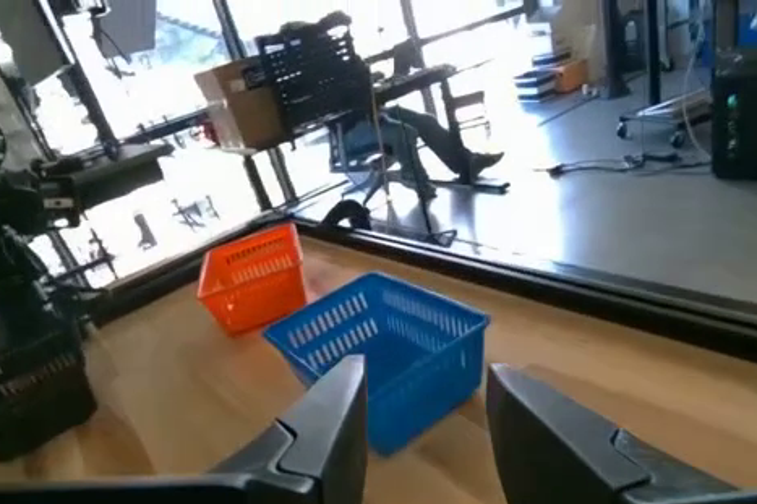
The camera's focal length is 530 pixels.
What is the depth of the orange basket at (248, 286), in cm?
52.0
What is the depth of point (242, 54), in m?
3.602
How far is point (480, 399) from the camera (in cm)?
36.4
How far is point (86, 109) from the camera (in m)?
1.287
